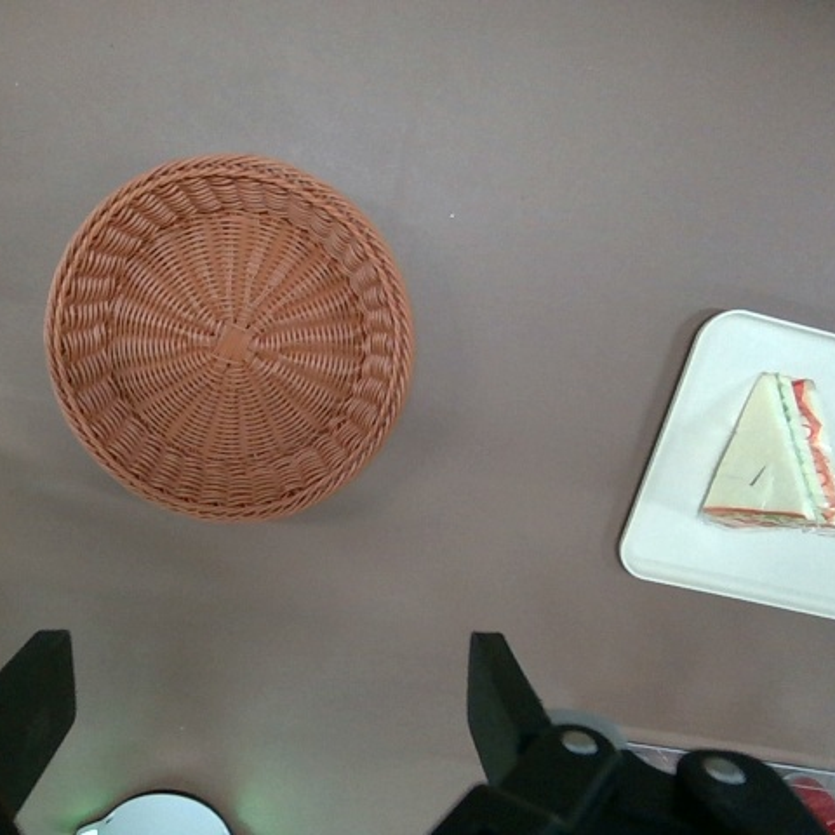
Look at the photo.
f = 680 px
<question>How far off is the wicker basket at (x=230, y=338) from whoever took this picture? I need it in inches.</question>
<answer>22.5 inches</answer>
<question>Which way is the wicker basket from the fingertips, left or right, and how far? I need it in inches.</question>
<answer>2.6 inches to the left</answer>
